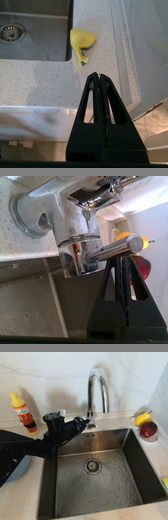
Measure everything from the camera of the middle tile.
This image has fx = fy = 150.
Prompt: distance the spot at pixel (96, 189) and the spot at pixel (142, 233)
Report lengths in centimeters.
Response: Approximately 39.3 centimeters.

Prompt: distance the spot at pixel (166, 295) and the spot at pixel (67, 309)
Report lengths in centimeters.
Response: Approximately 33.6 centimeters.

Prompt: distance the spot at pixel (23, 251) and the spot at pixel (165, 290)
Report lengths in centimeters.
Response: Approximately 46.7 centimeters.

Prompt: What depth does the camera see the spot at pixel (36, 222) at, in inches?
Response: Approximately 8.0 inches.

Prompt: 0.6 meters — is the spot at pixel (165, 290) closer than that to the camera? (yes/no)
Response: Yes.

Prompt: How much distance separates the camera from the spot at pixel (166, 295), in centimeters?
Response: Approximately 48.2 centimeters.

